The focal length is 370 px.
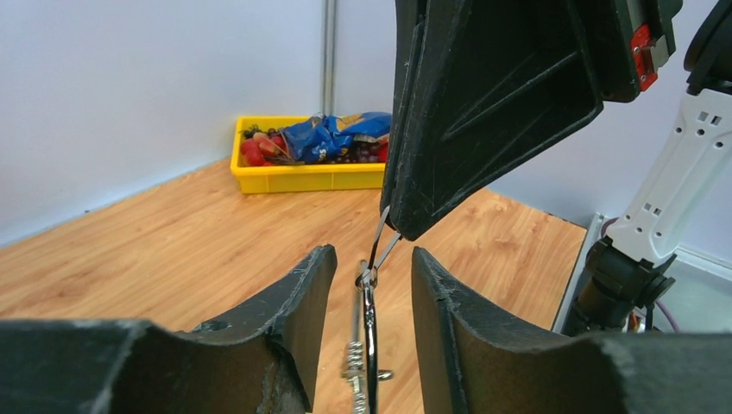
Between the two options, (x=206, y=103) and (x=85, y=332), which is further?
(x=206, y=103)

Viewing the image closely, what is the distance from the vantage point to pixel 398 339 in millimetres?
488

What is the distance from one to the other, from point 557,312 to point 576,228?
24.7cm

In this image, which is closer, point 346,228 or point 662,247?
point 662,247

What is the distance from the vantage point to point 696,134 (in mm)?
352

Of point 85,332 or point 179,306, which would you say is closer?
point 85,332

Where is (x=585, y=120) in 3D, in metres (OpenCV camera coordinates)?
(0.072, -0.031, 0.125)

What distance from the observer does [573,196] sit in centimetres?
79.0

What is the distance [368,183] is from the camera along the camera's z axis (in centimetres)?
75.6

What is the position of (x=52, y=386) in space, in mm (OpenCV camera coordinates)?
(-27, 15, 31)

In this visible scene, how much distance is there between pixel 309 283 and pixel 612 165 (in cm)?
79.3

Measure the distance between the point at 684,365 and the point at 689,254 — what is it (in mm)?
872

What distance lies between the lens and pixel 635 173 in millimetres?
705

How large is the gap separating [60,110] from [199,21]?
281 mm

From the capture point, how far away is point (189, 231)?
2.021 ft

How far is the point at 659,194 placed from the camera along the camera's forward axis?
394mm

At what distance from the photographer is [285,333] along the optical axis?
70 millimetres

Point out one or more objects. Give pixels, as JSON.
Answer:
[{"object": "keyring", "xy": [370, 321]}]
